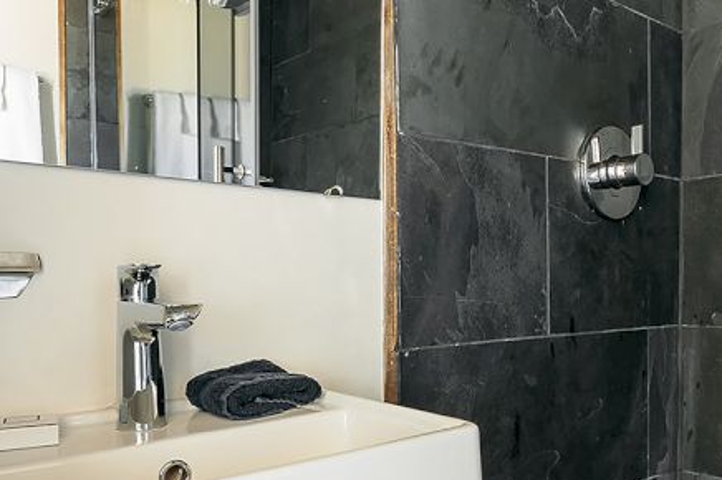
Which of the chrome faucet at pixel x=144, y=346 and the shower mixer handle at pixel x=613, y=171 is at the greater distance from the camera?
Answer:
shower mixer handle
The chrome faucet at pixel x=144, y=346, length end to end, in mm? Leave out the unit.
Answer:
176
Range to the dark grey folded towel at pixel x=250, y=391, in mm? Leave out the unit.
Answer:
1092
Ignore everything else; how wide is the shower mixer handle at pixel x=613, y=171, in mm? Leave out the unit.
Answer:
141
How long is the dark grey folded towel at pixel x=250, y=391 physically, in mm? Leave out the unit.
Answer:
145
